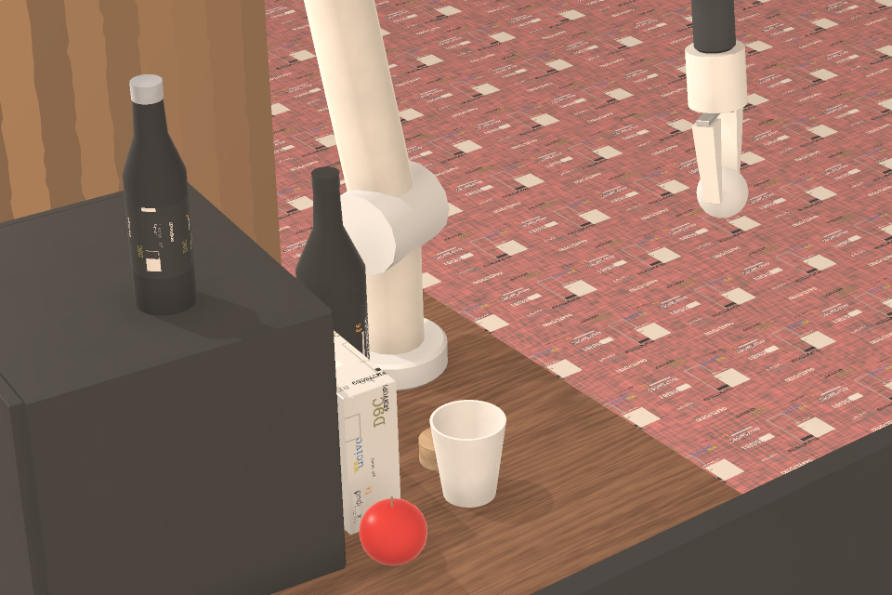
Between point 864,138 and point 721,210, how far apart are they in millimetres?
2428

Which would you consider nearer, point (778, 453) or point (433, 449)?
point (433, 449)

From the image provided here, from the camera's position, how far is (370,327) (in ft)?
8.911

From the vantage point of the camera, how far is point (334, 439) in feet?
7.690

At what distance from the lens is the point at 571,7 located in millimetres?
5369

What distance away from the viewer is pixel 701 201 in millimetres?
2393

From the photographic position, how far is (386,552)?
2.392 metres

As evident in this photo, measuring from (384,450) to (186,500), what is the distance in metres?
0.252

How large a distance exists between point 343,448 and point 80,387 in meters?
0.351

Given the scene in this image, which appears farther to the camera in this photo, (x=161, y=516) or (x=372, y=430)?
(x=372, y=430)

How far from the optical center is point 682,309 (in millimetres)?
4158

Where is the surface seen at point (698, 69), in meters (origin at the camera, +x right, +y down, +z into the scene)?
(0.246, -0.222, 2.328)

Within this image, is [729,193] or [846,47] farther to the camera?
[846,47]

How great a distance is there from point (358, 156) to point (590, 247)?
178.6 centimetres

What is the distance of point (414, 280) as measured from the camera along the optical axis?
2.693 meters

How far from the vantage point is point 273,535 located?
7.729 ft

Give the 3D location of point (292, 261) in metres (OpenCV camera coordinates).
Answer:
(-0.279, -0.065, 4.345)

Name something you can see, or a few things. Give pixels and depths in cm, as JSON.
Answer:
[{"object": "ball", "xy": [729, 195], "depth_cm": 237.8}, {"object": "bottle", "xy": [157, 207], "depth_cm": 222.6}]
